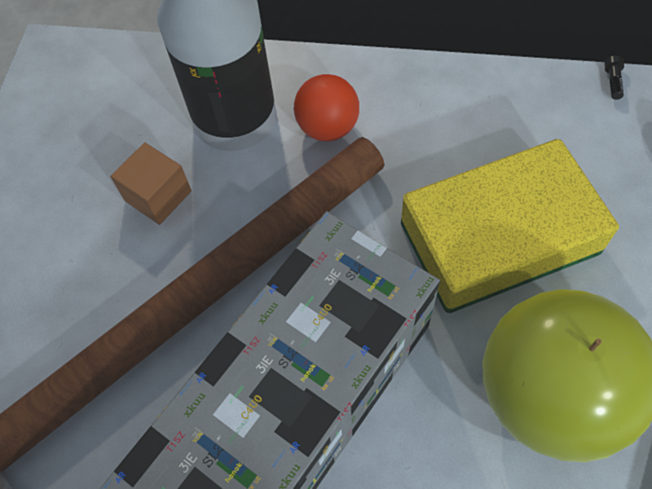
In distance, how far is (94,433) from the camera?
38.4 centimetres

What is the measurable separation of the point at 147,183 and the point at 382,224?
0.479ft

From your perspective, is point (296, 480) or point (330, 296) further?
point (330, 296)

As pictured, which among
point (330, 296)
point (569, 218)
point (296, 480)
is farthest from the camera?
point (569, 218)

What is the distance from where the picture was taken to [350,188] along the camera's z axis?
43.0 cm

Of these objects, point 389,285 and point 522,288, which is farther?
point 522,288

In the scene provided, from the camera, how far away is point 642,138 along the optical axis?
1.495 ft

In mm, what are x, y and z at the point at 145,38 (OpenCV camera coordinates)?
(-133, -152, 515)

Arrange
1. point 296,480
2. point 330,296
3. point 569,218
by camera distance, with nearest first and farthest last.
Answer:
point 296,480, point 330,296, point 569,218

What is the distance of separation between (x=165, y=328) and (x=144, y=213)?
9.0 centimetres

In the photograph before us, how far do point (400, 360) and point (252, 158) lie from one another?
0.563 ft

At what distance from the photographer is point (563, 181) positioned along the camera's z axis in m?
0.41

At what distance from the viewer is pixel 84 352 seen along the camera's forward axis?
0.38 meters

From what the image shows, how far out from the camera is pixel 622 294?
0.41 m

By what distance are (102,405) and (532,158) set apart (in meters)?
0.29

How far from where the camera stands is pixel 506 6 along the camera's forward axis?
3.006 feet

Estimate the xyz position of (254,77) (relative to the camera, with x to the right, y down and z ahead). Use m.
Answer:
(-0.043, -0.100, 0.417)

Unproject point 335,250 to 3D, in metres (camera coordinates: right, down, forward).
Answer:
(0.005, 0.003, 0.354)

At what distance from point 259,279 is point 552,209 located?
176 millimetres

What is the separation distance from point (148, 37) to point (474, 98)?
0.24 metres

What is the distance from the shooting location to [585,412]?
30.8 centimetres

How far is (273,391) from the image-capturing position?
0.32m
